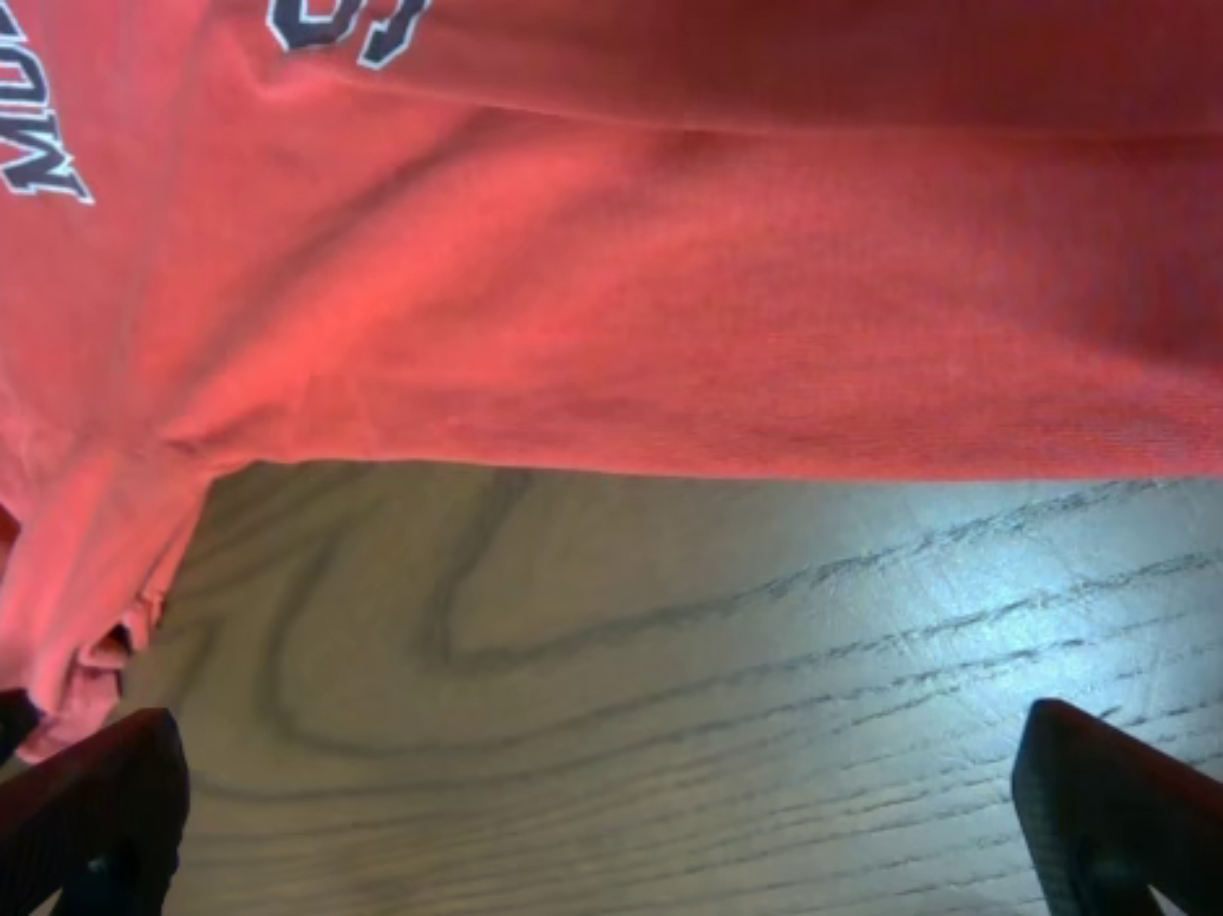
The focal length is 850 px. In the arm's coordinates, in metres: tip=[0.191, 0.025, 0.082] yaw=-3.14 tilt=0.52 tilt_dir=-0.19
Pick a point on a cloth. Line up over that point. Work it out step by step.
Cloth: at (805, 238)
Going straight down, the gripper lands at: (826, 501)
Gap right in the image ≈ -0.008 m
Gap up in the image ≈ 0.052 m
Image right, in the arm's axes = (cos(yaw), sin(yaw)) = (cos(-3.14), sin(-3.14)) = (-1.000, -0.002)
Image up, in the arm's axes = (-sin(yaw), cos(yaw)) = (0.002, -1.000)
Move = gap right * image right + gap up * image up = -0.008 * (-1.000, -0.002) + 0.052 * (0.002, -1.000) = (0.008, -0.052) m
New position = tip + move = (0.191, 0.025) + (0.008, -0.052) = (0.199, -0.027) m
Distance to move = sqrt(0.008^2 + (-0.052)^2) = 0.053 m
Lined up before moving (within 0.02 m)? 0.053 >= 0.02, so no
